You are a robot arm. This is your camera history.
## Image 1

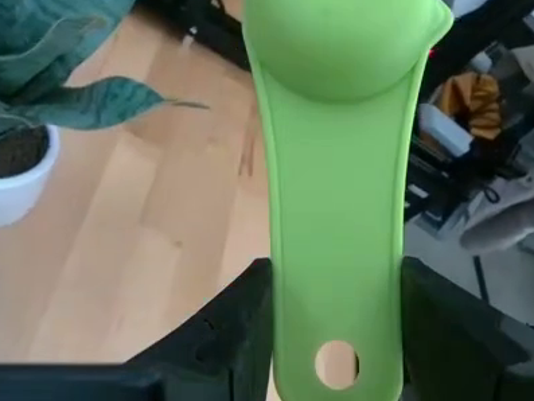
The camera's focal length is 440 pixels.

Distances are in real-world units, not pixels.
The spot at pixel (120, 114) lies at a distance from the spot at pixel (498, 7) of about 20.4 inches.
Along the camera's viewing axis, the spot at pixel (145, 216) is 17.7 inches out.
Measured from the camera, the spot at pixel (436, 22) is 3.8 inches away.
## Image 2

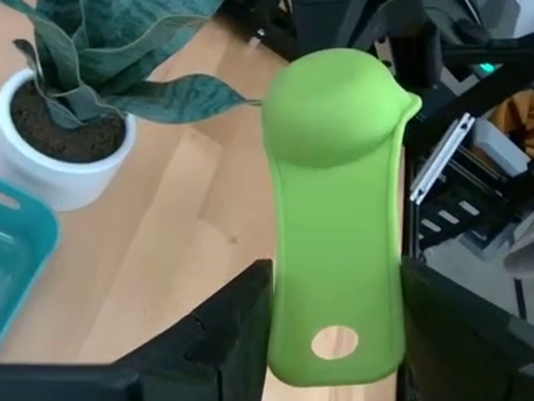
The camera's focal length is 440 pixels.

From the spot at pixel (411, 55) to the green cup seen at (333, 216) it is 8.0 inches.
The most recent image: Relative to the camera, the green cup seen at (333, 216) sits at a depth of 4.4 inches.
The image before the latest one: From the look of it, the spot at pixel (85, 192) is 16.8 inches from the camera.
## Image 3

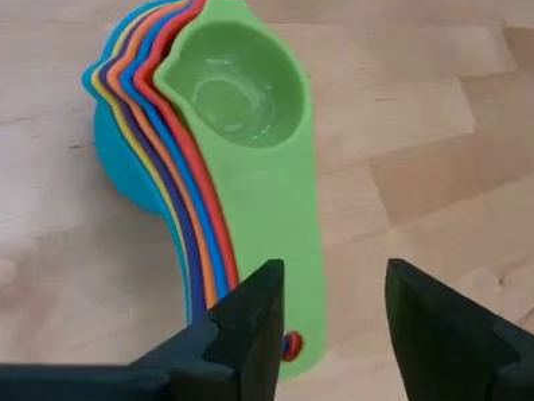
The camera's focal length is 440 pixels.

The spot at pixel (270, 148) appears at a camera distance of 6.4 inches.
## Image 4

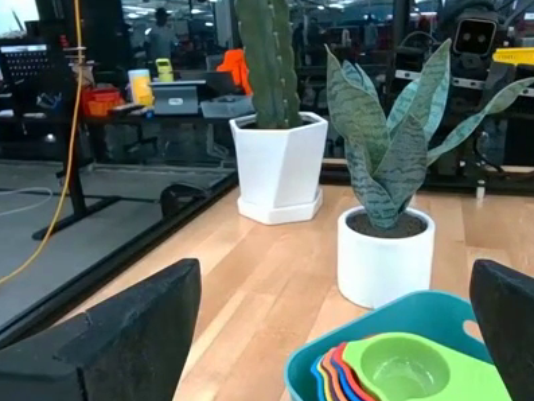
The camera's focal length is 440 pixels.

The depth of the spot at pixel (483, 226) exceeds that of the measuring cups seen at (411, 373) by 12.9 inches.
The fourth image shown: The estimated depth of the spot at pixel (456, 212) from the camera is 25.4 inches.
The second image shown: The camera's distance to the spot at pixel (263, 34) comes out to 24.3 inches.
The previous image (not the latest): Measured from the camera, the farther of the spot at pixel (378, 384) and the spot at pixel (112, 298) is the spot at pixel (378, 384).
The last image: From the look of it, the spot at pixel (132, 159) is 173.6 inches from the camera.
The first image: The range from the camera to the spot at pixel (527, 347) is 2.4 inches.
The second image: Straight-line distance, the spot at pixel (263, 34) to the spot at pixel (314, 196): 21.9 inches.
